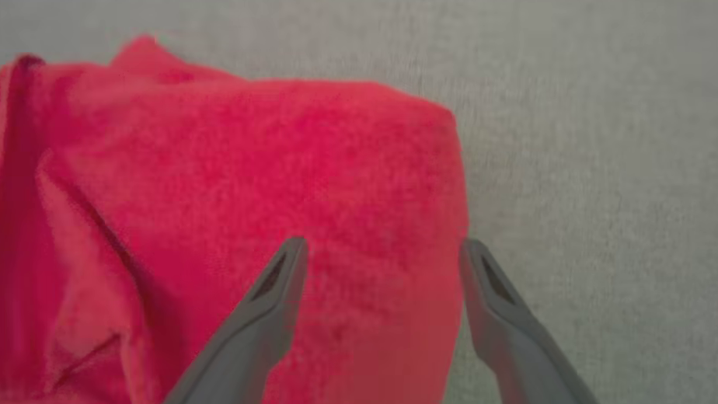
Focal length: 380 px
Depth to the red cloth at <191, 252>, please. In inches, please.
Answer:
5.9 inches
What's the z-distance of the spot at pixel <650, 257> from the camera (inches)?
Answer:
6.6 inches
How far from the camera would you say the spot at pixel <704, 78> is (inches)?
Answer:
7.7 inches
